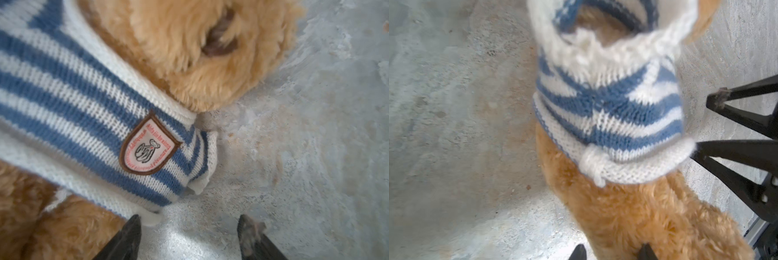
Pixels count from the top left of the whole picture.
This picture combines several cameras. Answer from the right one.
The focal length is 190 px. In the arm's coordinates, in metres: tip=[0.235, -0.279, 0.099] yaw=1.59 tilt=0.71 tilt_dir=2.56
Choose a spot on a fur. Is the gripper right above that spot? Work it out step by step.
Fur: at (658, 222)
Going straight down, the gripper lands at: (610, 254)
Error right in the image ~ 0.017 m
Error up in the image ~ 0.016 m
Image right, in the arm's axes = (cos(yaw), sin(yaw)) = (cos(1.59), sin(1.59)) = (-0.019, 1.000)
Image up, in the arm's axes = (-sin(yaw), cos(yaw)) = (-1.000, -0.019)
Move = error right * image right + error up * image up = 0.017 * (-0.019, 1.000) + 0.016 * (-1.000, -0.019) = (-0.016, 0.017) m
Goal = tip + move = (0.235, -0.279) + (-0.016, 0.017) = (0.219, -0.262) m
Length of the move = sqrt((-0.016)**2 + 0.017**2) = 0.023 m
Lined up (within 0.02 m)? 0.023 >= 0.02, so no
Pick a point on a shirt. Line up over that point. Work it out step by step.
Shirt: at (607, 111)
Going straight down, the gripper lands at: (610, 254)
Error right in the image ~ -0.015 m
Error up in the image ~ 0.058 m
Image right, in the arm's axes = (cos(yaw), sin(yaw)) = (cos(1.59), sin(1.59)) = (-0.019, 1.000)
Image up, in the arm's axes = (-sin(yaw), cos(yaw)) = (-1.000, -0.019)
Move = error right * image right + error up * image up = -0.015 * (-0.019, 1.000) + 0.058 * (-1.000, -0.019) = (-0.058, -0.016) m
Goal = tip + move = (0.235, -0.279) + (-0.058, -0.016) = (0.177, -0.295) m
Length of the move = sqrt((-0.058)**2 + (-0.016)**2) = 0.060 m
Already lined up (within 0.02 m)? 0.060 >= 0.02, so no
